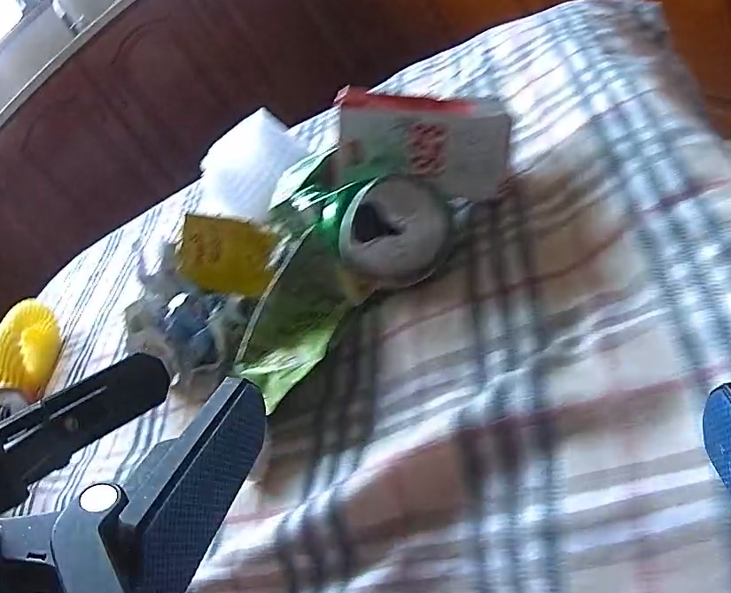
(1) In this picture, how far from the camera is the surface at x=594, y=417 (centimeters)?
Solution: The camera is separated from the surface at x=594, y=417 by 15.7 cm.
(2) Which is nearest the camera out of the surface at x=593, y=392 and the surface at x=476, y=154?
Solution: From the camera's viewpoint, the closer of the surface at x=593, y=392 and the surface at x=476, y=154 is the surface at x=593, y=392.
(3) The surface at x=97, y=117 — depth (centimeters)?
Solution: The range from the camera to the surface at x=97, y=117 is 134.9 cm.
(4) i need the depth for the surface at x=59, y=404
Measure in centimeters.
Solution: From where the picture was taken, the surface at x=59, y=404 is about 15.3 cm away.
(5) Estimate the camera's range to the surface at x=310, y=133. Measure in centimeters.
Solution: The surface at x=310, y=133 has a depth from the camera of 46.5 cm.
